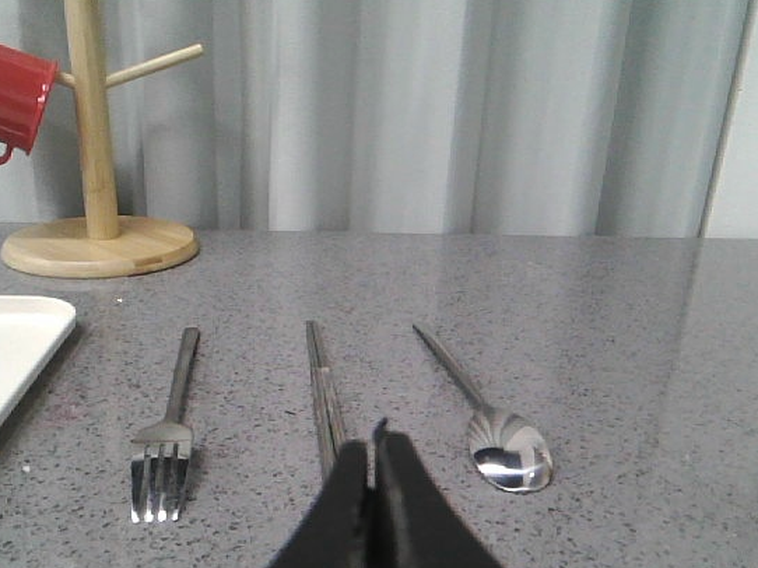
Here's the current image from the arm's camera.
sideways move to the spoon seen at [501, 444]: right: 5.7 cm
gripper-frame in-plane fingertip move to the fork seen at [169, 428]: left: 9.0 cm, down: 8.9 cm
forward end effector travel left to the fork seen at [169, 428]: 16.7 cm
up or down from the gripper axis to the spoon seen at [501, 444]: down
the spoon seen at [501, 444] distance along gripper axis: 17.0 cm
